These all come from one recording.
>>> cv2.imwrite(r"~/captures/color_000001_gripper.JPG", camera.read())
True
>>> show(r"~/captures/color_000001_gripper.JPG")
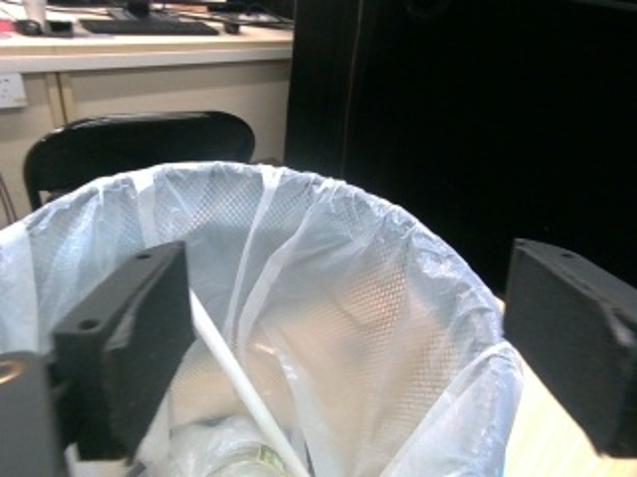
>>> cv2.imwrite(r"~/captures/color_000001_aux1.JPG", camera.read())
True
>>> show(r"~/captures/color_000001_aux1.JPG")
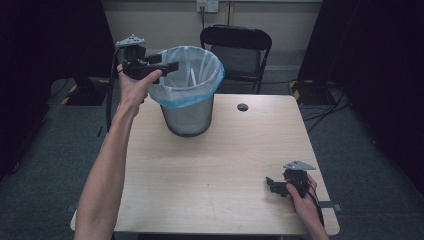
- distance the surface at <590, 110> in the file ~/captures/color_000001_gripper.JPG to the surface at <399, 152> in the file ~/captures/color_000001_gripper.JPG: 57.1cm
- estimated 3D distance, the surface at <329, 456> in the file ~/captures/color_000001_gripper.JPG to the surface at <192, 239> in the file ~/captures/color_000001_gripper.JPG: 19.9cm
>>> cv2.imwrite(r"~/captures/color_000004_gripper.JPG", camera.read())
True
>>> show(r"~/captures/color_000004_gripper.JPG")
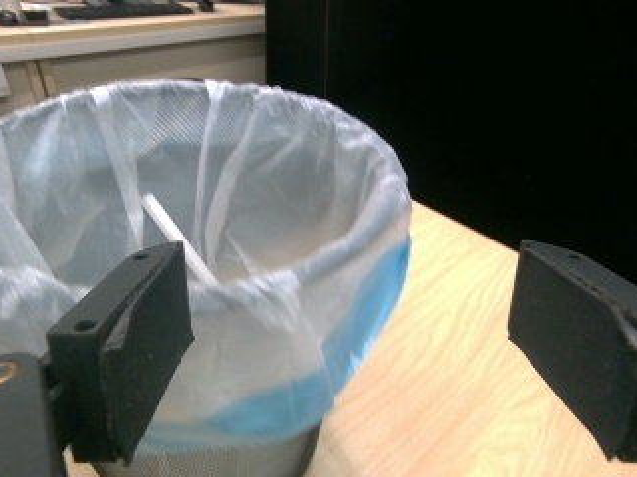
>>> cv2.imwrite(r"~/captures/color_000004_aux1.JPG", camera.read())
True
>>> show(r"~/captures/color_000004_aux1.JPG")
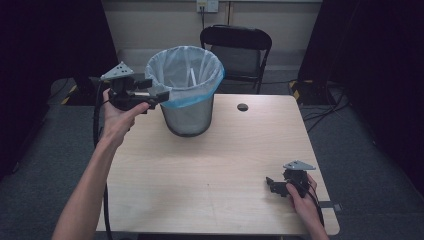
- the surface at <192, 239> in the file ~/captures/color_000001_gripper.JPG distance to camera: 29.3cm
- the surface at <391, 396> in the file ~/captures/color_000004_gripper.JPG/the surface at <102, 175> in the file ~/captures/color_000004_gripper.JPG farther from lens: the surface at <391, 396> in the file ~/captures/color_000004_gripper.JPG
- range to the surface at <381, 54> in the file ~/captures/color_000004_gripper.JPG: 142.1cm
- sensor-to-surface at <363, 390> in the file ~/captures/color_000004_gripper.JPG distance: 43.3cm
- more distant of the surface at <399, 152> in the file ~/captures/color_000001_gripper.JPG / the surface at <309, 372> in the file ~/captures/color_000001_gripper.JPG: the surface at <399, 152> in the file ~/captures/color_000001_gripper.JPG
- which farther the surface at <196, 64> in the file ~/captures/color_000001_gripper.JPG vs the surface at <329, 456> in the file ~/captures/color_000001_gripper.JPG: the surface at <196, 64> in the file ~/captures/color_000001_gripper.JPG
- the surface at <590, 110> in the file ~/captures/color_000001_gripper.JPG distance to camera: 109.5cm
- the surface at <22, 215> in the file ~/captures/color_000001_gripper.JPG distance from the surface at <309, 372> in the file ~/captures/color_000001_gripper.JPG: 136.8cm
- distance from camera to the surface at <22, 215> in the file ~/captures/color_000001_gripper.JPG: 133.2cm
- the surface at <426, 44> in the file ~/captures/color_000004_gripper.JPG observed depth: 132.2cm
